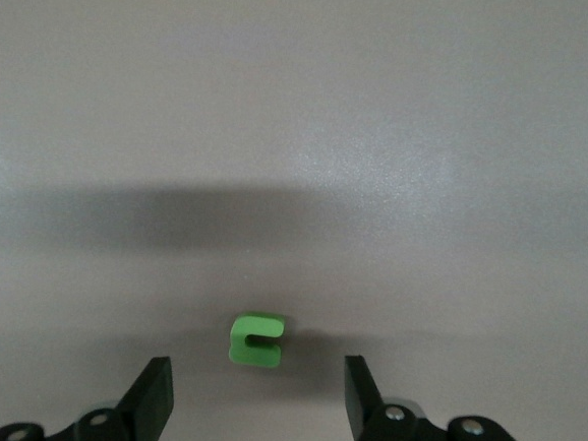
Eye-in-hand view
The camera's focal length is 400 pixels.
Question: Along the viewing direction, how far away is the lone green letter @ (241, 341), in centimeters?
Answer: Maybe 17.4 cm.

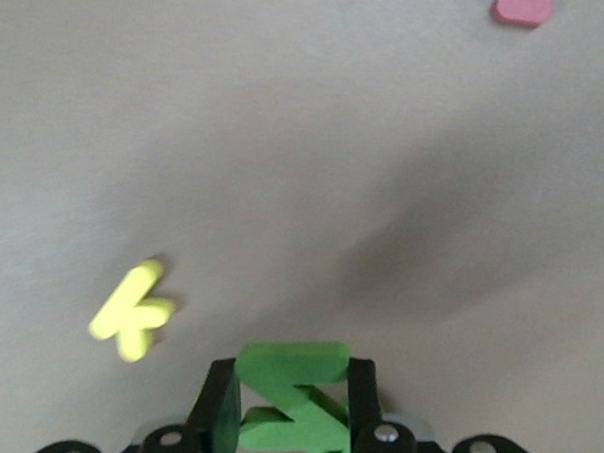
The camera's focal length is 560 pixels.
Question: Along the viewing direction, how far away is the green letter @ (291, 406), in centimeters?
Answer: Maybe 15.5 cm.

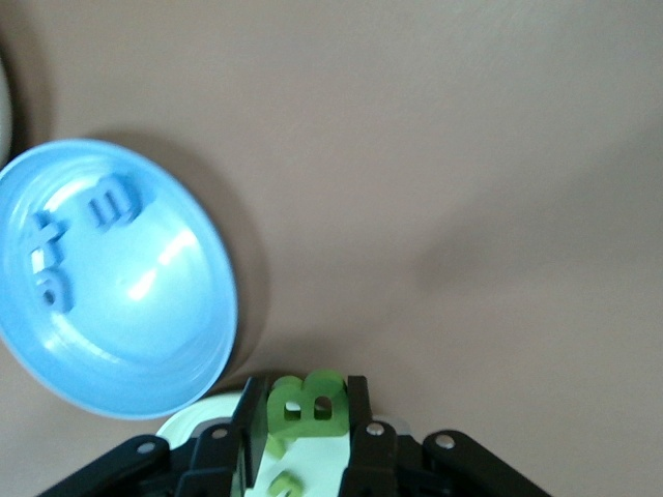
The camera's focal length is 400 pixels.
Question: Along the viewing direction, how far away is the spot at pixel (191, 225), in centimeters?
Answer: Maybe 26.6 cm.

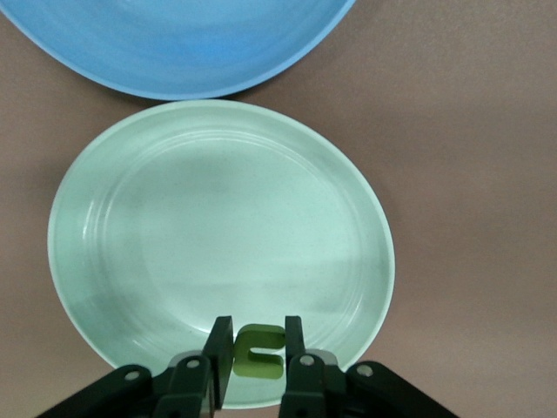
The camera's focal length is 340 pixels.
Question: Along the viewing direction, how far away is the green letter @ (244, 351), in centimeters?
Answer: Maybe 15.1 cm.

